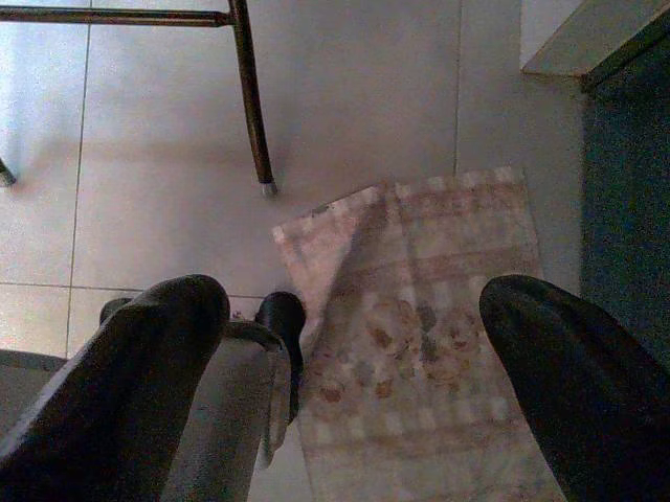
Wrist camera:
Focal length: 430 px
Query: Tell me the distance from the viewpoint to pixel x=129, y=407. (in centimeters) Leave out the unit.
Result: 6.1
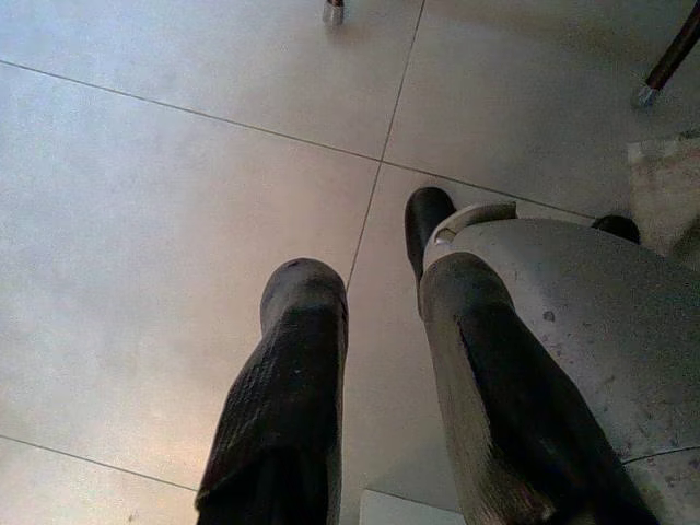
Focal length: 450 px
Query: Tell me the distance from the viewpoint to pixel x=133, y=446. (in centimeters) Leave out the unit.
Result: 69.0
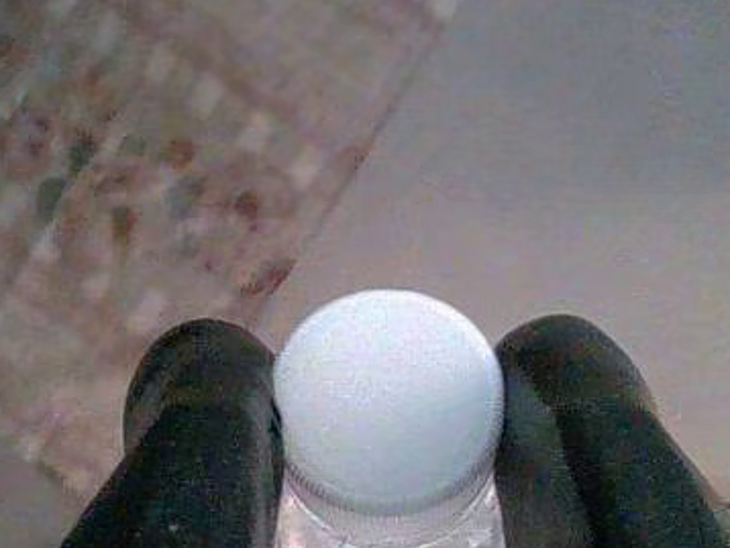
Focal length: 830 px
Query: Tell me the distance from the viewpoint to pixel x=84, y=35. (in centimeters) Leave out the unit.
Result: 67.8
